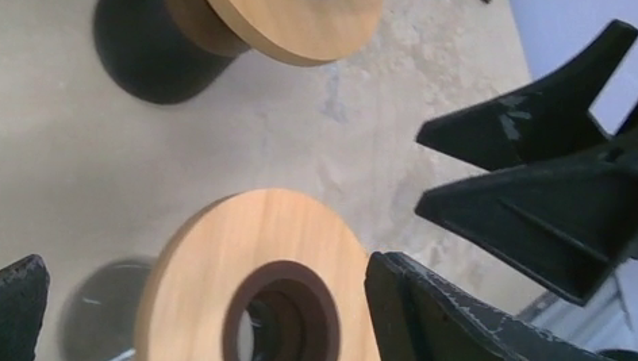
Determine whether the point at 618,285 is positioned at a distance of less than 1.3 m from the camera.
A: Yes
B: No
A: Yes

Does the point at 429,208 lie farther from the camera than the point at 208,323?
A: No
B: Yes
B: Yes

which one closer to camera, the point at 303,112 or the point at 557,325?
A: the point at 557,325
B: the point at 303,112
B: the point at 303,112

